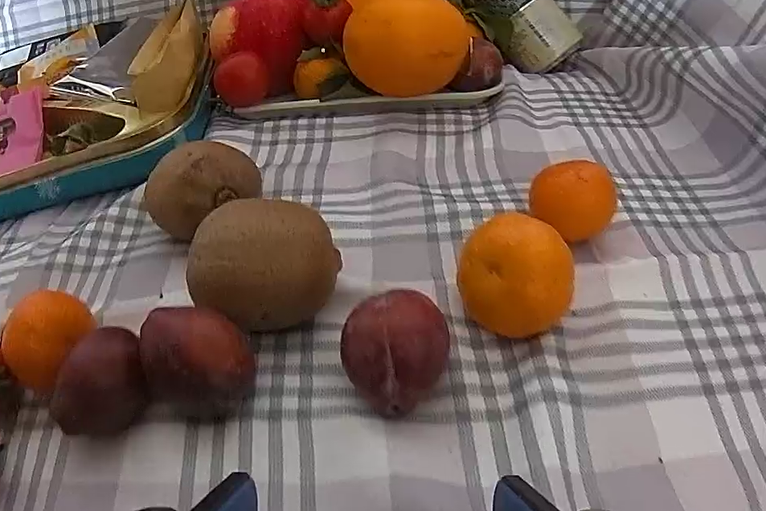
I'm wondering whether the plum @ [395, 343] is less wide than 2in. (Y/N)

Y.

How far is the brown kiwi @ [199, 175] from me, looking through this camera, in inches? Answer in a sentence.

The distance between the lens and the brown kiwi @ [199, 175] is 10.1in.

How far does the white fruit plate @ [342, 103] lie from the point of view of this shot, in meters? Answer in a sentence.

The z-distance from the camera to the white fruit plate @ [342, 103] is 0.344m.

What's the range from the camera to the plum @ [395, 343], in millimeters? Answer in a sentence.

The range from the camera to the plum @ [395, 343] is 194mm.

